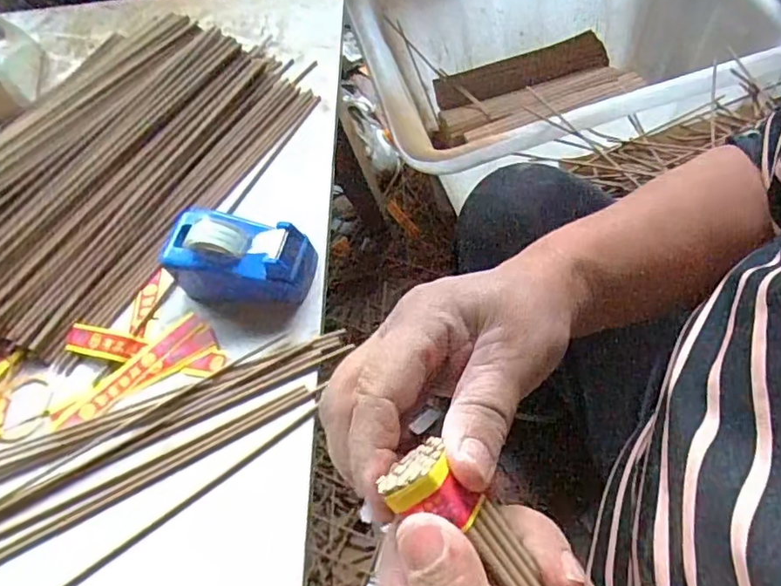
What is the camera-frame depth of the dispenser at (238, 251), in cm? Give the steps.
Edge pixels: (161, 251), (315, 276)
Physical size across the view ≈ 12.1 cm
Apparent size = √((315 − 161)² + (276 − 251)²) = 156 px
Focal length ≈ 580 px
Distance from the camera = focal length × physical size / apparent size = 580 × 12.1 / 156 = 45.0 cm
